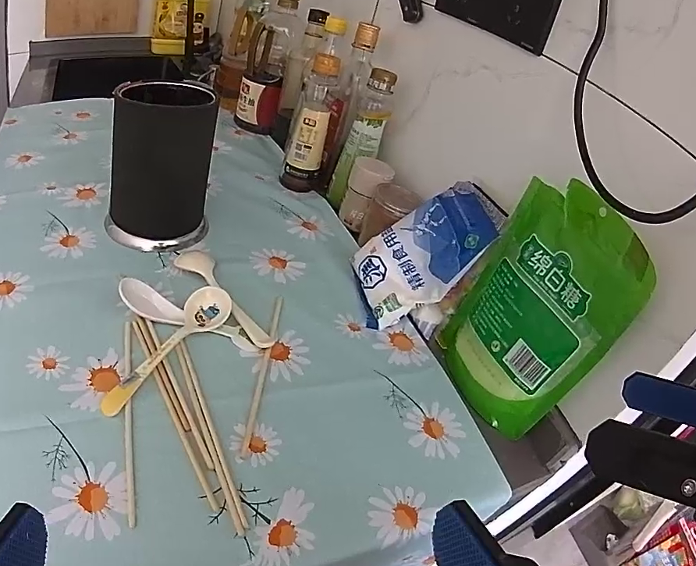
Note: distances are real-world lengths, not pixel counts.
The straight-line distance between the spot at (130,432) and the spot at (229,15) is 122.6 centimetres.
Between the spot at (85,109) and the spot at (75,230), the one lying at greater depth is the spot at (85,109).
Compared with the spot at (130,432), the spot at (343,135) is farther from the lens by 35.5 centimetres.
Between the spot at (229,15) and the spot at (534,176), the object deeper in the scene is the spot at (229,15).
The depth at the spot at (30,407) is 30.0 centimetres.
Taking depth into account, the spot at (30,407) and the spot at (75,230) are 24.5 centimetres apart.
